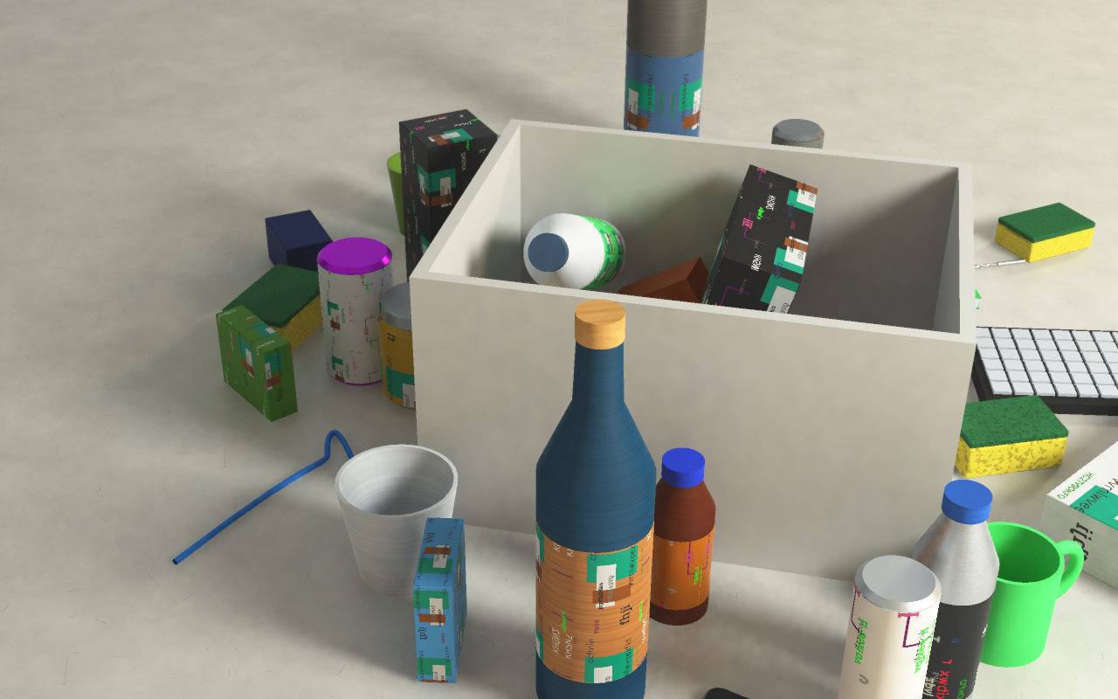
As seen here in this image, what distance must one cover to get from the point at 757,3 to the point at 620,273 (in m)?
1.04

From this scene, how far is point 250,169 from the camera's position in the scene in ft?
5.77

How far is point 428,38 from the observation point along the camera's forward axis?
2138 mm

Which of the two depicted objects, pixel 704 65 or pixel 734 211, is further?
pixel 704 65

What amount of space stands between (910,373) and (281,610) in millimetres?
486

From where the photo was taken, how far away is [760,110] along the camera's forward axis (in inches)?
75.69

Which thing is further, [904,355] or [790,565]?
[790,565]

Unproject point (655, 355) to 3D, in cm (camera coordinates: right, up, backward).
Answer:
(6.9, -0.4, -107.1)

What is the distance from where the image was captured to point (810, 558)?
113.3cm

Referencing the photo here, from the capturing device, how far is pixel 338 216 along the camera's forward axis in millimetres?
1655

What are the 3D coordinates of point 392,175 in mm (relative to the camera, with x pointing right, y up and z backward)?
(-175, 183, -1574)

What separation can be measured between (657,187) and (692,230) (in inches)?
2.00

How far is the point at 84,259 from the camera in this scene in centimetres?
156.4

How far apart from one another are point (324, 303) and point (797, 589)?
490 mm

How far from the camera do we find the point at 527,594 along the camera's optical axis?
3.677ft

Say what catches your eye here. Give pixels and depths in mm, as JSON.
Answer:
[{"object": "mug", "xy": [1025, 602], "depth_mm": 1027}]

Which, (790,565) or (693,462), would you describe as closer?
(693,462)

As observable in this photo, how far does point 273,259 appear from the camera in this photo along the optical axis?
1.55 m
